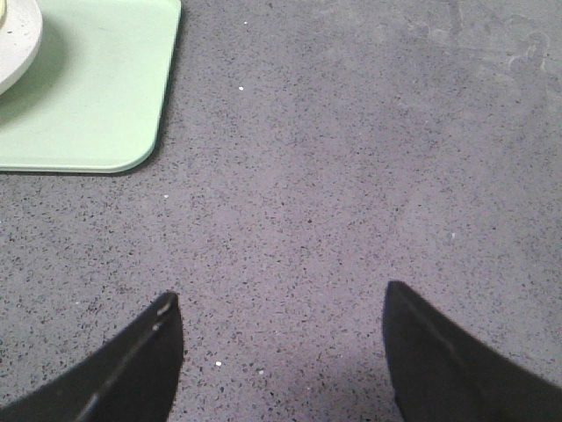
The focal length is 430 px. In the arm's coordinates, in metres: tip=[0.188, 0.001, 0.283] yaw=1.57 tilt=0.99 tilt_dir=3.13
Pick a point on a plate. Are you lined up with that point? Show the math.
Plate: at (13, 40)
Going straight down, the gripper lands: below the image
Gap right in the image ≈ -0.248 m
Gap up in the image ≈ 0.322 m
Image right, in the arm's axes = (cos(yaw), sin(yaw)) = (cos(1.57), sin(1.57)) = (0.001, 1.000)
Image up, in the arm's axes = (-sin(yaw), cos(yaw)) = (-1.000, 0.001)
Move = gap right × image right + gap up × image up = -0.248 × (0.001, 1.000) + 0.322 × (-1.000, 0.001) = (-0.322, -0.248) m
Goal = tip + move = (0.188, 0.001) + (-0.322, -0.248) = (-0.134, -0.247) m
Distance to move = √((-0.322)² + (-0.248)²) = 0.406 m
Lined up (within 0.02 m)? 0.406 ≥ 0.02, so no
